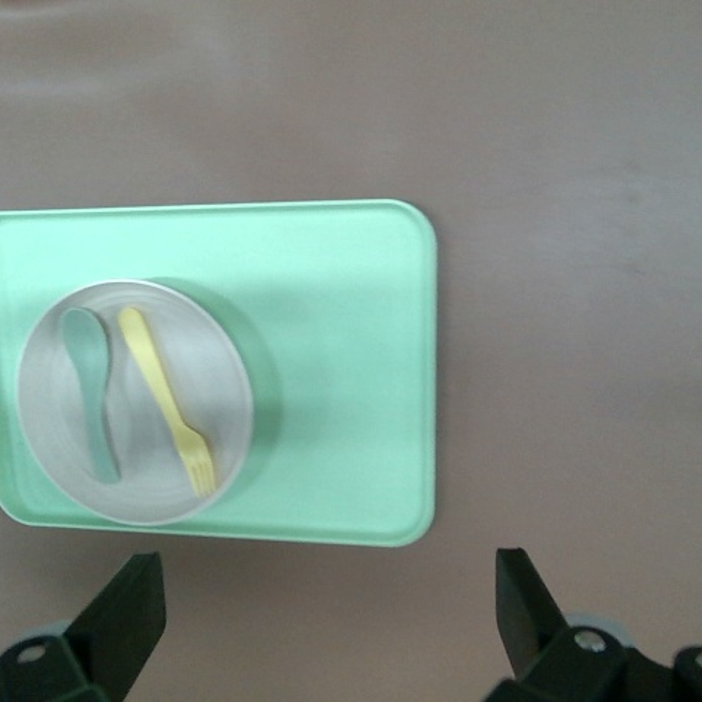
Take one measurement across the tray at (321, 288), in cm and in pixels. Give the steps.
Physical span: about 26.9 cm
Edge pixels: (200, 206), (200, 534)
Span in the image = 534 - 206 = 328 px
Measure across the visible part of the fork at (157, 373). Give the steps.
Physical span: about 16.1 cm
Edge pixels: (127, 308), (211, 491)
Span in the image = sqrt((211 - 127)^2 + (491 - 308)^2) = 201 px
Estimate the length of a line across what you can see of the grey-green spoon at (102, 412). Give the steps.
Physical span: about 14.4 cm
Edge pixels: (77, 308), (118, 478)
Span in the image = sqrt((118 - 77)^2 + (478 - 308)^2) = 175 px
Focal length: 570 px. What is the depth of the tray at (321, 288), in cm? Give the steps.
Distance = focal length * physical span / span in the image = 570 * 26.9 / 328 = 46.7 cm
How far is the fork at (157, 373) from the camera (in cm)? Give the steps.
Distance = focal length * physical span / span in the image = 570 * 16.1 / 201 = 45.7 cm
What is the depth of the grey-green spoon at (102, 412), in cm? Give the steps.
Distance = focal length * physical span / span in the image = 570 * 14.4 / 175 = 46.9 cm
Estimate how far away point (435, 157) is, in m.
0.404
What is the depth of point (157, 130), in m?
0.429
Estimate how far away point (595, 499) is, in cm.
42.6
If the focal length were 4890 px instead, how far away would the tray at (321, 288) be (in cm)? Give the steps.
Distance = focal length * physical span / span in the image = 4890 * 26.9 / 328 = 401.0 cm
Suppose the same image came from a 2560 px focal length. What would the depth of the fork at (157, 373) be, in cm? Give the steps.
Distance = focal length * physical span / span in the image = 2560 * 16.1 / 201 = 205.1 cm
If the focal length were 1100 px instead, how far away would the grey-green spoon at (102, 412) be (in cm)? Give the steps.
Distance = focal length * physical span / span in the image = 1100 * 14.4 / 175 = 90.5 cm
